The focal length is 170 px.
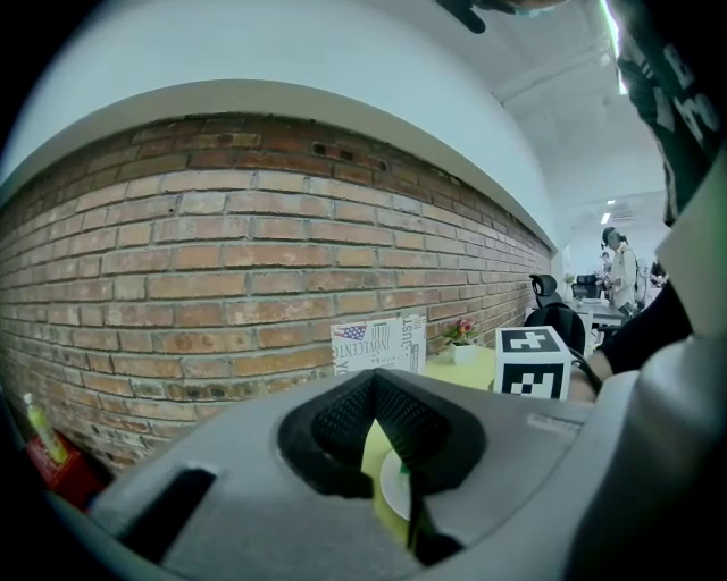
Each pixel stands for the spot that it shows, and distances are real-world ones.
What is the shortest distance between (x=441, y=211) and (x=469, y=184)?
24.3cm

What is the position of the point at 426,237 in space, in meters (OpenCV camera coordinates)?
(0.191, -0.166, 0.540)

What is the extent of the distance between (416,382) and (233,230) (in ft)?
1.354

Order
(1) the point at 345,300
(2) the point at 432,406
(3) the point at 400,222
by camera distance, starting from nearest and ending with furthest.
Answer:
(2) the point at 432,406 → (1) the point at 345,300 → (3) the point at 400,222

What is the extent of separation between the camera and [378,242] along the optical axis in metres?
0.455

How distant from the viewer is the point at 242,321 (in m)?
0.307

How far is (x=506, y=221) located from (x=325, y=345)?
4.021ft

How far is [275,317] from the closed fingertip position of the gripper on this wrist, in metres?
0.310

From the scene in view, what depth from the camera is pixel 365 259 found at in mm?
437

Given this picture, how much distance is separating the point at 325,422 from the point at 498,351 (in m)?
0.145

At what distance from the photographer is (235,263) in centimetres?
30.1

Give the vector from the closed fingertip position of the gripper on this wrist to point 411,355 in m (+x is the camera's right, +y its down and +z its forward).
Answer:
(0.108, 0.131, 0.329)

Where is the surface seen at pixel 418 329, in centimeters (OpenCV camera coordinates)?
(13.4, 11.3, 44.4)

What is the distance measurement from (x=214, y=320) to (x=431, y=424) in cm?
40.9

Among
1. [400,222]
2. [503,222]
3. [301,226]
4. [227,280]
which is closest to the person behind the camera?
[227,280]

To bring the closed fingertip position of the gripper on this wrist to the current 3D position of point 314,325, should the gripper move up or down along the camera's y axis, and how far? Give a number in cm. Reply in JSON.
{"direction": "down", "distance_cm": 3.3}

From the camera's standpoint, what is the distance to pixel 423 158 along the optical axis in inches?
19.38

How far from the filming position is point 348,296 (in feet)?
1.365

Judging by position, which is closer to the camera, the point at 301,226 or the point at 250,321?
the point at 250,321

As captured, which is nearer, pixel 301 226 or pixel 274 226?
pixel 274 226

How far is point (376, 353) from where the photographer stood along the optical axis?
0.398 m

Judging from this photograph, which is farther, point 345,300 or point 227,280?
point 345,300

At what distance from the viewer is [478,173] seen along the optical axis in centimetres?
51.4

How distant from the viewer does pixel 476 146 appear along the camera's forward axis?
49.2 cm

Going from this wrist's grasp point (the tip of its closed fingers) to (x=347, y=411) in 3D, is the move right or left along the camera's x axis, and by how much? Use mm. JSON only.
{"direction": "left", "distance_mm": 19}

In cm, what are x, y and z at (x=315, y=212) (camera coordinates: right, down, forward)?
(-12.7, -17.8, 37.6)

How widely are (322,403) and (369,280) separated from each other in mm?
383
